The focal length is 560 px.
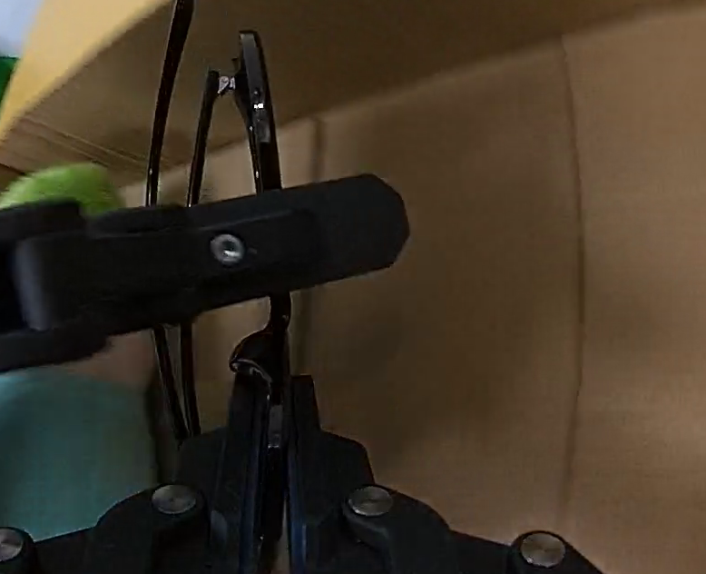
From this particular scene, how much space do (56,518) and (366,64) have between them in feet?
0.593

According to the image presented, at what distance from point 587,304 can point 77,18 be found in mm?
599

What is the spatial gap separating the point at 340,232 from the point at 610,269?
6.7 centimetres

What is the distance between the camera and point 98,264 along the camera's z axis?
0.248 feet

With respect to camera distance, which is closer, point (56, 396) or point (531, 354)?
point (531, 354)

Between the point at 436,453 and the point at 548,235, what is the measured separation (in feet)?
0.204

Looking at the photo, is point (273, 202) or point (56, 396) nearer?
point (273, 202)

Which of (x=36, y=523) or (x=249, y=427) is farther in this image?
(x=36, y=523)

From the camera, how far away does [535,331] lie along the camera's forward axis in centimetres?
13.3

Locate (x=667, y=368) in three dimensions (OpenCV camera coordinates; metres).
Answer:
(0.071, 0.019, 0.110)

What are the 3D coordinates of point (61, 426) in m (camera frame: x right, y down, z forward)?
(-0.096, 0.049, 0.166)

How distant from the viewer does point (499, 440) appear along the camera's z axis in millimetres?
131

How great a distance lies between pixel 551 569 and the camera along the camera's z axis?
71mm

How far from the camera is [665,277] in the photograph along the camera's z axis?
0.376 feet

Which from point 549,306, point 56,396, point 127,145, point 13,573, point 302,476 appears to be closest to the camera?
point 13,573

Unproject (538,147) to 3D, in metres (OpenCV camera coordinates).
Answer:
(0.051, -0.036, 0.142)

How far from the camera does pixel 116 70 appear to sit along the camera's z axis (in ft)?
0.611

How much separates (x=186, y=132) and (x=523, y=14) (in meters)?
0.146

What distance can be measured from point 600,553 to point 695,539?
2.3 centimetres

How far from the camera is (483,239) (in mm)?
148

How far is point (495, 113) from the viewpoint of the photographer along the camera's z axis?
0.153 metres

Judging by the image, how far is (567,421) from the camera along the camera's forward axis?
0.400 feet

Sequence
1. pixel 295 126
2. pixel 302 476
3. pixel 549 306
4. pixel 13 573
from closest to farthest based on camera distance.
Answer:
pixel 13 573, pixel 302 476, pixel 549 306, pixel 295 126
